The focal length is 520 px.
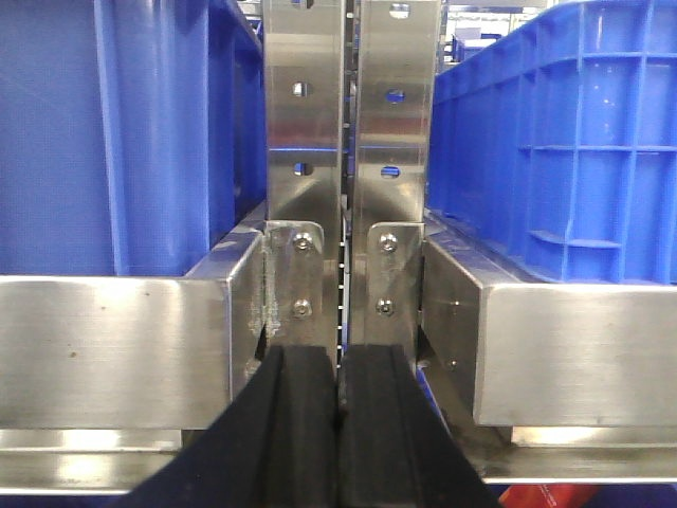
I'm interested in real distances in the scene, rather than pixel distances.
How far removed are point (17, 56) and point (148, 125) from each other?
0.218 feet

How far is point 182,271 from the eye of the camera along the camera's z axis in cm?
27.7

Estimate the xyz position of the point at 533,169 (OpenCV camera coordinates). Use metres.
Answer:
(0.128, -0.038, 0.325)

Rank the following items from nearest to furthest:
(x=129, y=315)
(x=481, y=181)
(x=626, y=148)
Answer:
(x=129, y=315) → (x=626, y=148) → (x=481, y=181)

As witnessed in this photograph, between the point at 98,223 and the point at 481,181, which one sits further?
the point at 481,181

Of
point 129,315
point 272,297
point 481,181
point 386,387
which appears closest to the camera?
point 386,387

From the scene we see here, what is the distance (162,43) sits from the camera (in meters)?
0.253

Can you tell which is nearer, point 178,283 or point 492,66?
point 178,283

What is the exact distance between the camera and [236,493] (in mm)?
66

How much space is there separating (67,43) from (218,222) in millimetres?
129

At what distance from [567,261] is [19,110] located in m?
0.298

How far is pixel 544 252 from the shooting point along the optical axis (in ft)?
1.035

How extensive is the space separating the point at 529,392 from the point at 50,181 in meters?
0.258

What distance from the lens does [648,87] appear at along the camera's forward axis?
27.5 cm

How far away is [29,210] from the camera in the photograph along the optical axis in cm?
27.3

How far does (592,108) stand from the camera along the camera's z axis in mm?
278

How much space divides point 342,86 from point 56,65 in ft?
0.505

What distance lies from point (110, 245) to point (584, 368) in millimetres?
244

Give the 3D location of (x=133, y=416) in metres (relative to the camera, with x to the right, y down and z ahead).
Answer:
(-0.088, 0.085, 0.240)

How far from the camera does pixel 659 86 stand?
275 millimetres

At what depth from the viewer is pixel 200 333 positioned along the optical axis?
0.760 feet

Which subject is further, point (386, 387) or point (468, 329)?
point (468, 329)

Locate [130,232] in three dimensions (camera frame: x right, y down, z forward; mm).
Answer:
(-104, 1, 278)
